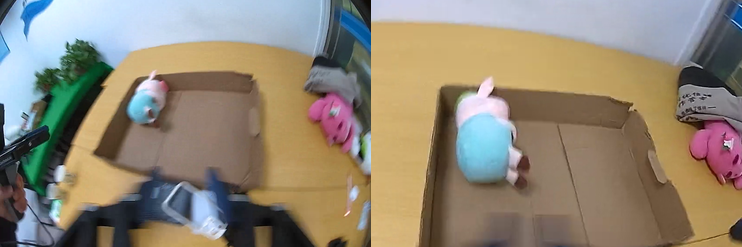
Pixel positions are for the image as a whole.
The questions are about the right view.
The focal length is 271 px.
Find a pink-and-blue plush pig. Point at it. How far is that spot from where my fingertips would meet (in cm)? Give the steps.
Where the fingertips would meet: at (526, 218), depth ≈ 13.1 cm
Pink-and-blue plush pig: at (484, 143), depth ≈ 41.6 cm
Ahead = object depth − fingertip depth = 41.6 − 13.1 = 28.5 cm
Right of the fingertips ≈ -6.6 cm
Down from the fingertips ≈ -4.2 cm
Total distance = √(ahead² + right² + down²) = √(28.5² + (-6.6)² + (-4.2)²) = 29.6 cm
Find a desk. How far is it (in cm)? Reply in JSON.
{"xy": [385, 91], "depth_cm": 57.7}
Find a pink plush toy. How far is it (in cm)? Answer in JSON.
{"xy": [720, 150], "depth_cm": 59.3}
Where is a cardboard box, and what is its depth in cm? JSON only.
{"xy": [665, 192], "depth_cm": 47.7}
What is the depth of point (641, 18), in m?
0.893
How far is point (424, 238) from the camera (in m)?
0.343
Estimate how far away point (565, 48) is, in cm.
88.2
